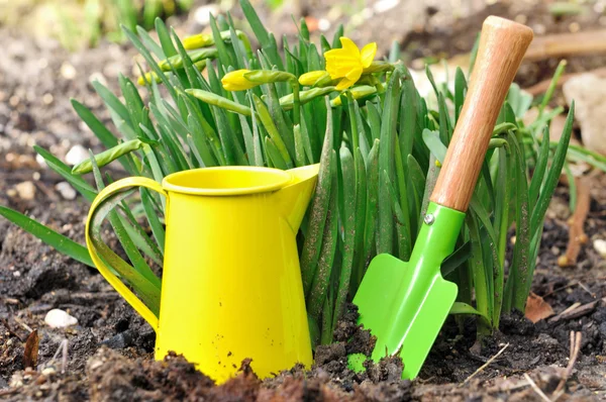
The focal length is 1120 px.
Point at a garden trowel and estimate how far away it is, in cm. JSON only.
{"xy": [419, 280], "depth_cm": 74.1}
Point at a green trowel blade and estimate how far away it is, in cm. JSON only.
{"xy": [410, 294], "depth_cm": 74.3}
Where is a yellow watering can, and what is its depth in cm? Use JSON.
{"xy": [227, 268], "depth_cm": 70.4}
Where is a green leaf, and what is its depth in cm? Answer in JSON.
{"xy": [317, 212], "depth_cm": 74.3}
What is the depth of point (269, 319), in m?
0.71
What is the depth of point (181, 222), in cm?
70.7
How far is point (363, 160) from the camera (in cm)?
74.7
